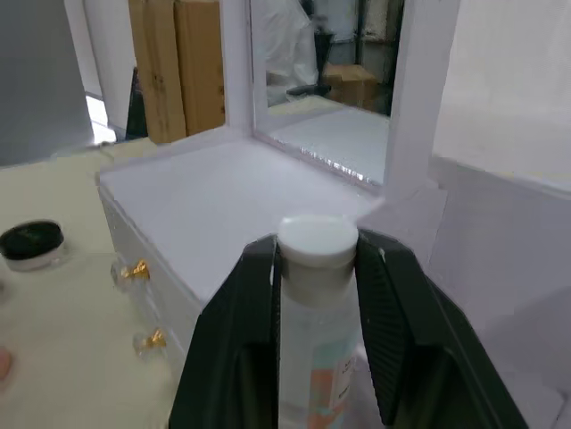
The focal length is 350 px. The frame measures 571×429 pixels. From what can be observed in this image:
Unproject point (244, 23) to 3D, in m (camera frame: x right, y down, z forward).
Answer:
(-0.030, -0.138, 0.254)

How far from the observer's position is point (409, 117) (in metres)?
0.170

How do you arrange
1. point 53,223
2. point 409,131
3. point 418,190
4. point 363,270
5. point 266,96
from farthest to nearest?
point 53,223 > point 266,96 > point 418,190 > point 409,131 > point 363,270

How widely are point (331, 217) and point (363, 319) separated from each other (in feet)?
0.095

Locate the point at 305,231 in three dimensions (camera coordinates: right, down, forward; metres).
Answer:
(0.005, 0.005, 0.095)

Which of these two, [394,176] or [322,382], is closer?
[322,382]

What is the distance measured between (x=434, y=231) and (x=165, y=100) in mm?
458

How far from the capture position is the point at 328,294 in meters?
0.096

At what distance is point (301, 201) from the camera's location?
0.732 feet

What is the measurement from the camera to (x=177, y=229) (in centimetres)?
20.0

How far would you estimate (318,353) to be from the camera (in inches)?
4.12

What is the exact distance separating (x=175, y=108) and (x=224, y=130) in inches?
10.53

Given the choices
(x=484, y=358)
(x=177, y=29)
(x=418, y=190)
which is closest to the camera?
(x=484, y=358)

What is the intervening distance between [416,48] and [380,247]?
11.4 centimetres

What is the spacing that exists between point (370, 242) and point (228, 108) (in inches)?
9.01

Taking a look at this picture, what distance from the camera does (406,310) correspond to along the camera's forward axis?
63mm

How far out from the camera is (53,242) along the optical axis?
0.349m

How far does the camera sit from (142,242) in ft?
0.633

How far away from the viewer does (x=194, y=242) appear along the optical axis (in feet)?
0.618

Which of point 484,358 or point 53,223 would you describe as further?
point 53,223

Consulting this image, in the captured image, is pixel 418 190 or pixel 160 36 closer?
pixel 418 190

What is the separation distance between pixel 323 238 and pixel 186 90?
1.533 feet

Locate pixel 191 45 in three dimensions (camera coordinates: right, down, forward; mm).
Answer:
(-127, -223, 464)
